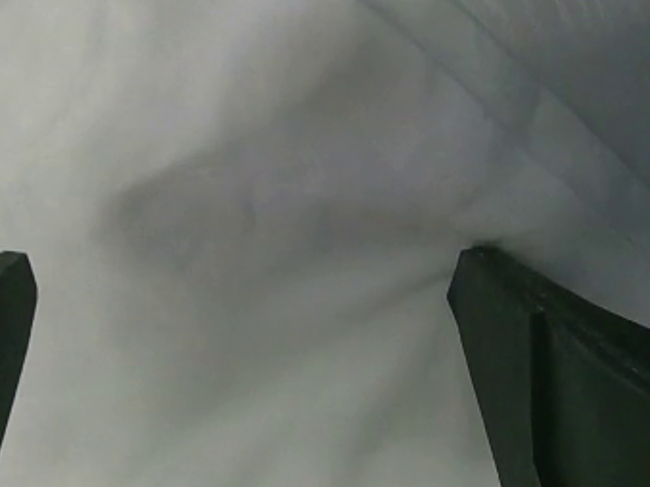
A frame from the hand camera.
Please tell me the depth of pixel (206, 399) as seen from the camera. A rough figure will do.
178 millimetres

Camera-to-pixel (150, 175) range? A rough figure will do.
167 millimetres

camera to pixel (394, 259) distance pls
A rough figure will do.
160 millimetres

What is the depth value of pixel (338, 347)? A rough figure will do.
168 millimetres

